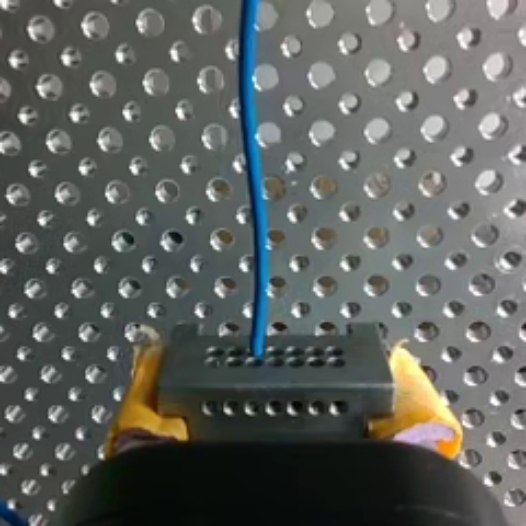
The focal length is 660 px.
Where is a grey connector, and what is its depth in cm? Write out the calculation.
Pixel: (275, 371)
Opposite edges: (158, 382), (391, 382)
Apparent span = 391 − 158 = 233 px
Actual span ≈ 4.3 cm
Depth = focal length × actual span ÷ apparent span = 660 × 4.3 ÷ 233 = 12.2 cm
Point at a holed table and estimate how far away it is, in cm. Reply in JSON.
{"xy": [509, 220], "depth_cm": 24.7}
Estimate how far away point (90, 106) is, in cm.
24.6
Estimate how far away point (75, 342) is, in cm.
28.3
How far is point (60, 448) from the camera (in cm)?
30.5
